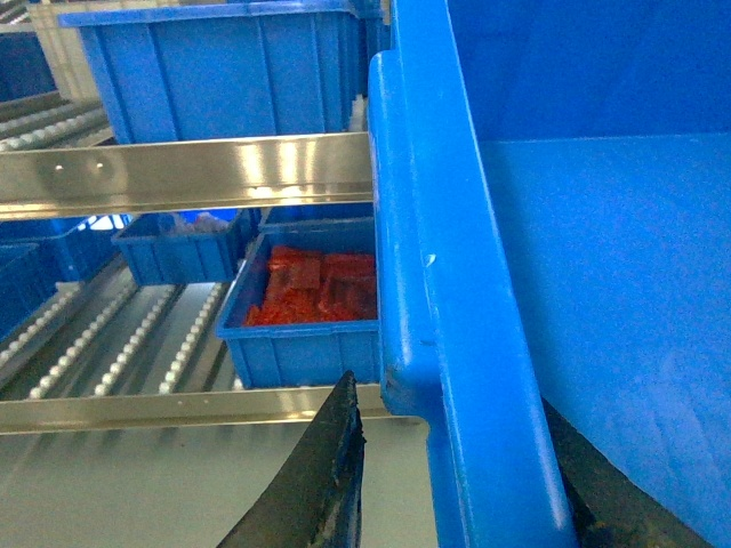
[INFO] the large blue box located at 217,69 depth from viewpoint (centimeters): 56.6
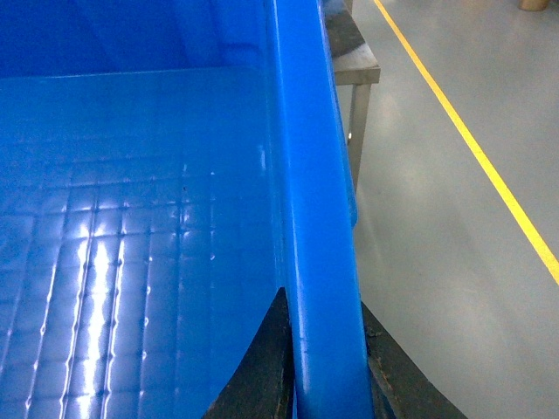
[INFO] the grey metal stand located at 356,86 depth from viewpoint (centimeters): 87.8
